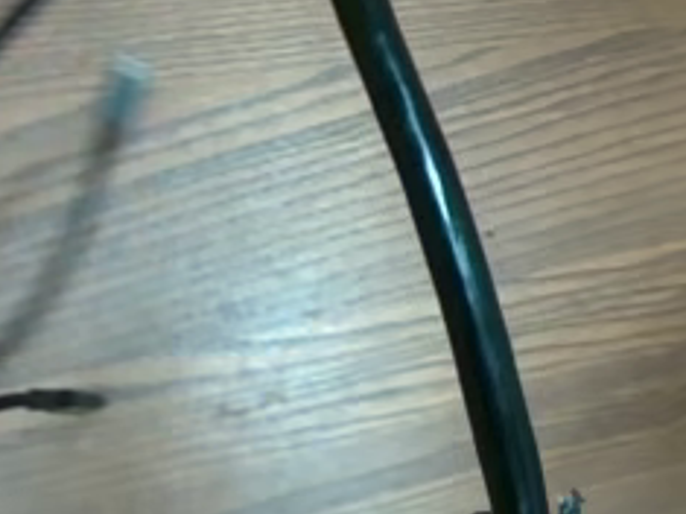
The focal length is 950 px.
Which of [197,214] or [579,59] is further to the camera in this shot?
[579,59]

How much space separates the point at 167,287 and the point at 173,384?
4.2 centimetres

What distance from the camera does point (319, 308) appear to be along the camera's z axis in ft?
1.483

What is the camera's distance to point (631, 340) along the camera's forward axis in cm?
47.3

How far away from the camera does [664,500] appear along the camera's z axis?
46.2cm

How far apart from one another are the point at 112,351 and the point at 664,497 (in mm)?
271

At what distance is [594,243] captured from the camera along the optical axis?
18.84 inches

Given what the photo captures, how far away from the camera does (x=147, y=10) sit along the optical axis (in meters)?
0.463

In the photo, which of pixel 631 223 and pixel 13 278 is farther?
pixel 631 223

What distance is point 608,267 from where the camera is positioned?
47.7 cm

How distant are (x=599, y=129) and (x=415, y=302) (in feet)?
0.452

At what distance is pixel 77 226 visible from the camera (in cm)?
44.2

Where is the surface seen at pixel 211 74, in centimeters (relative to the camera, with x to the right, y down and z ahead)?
(-5.9, -8.5, 46.2)

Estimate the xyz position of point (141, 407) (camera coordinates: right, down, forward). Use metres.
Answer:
(-0.083, 0.064, 0.434)

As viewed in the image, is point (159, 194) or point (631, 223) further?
point (631, 223)

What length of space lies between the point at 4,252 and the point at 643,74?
0.324 m

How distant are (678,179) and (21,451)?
33.8cm

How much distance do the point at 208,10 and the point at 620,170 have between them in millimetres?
220

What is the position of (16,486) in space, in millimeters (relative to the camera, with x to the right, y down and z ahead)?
(-128, 92, 422)

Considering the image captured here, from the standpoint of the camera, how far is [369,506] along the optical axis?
0.441 m

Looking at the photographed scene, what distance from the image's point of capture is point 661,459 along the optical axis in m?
0.465
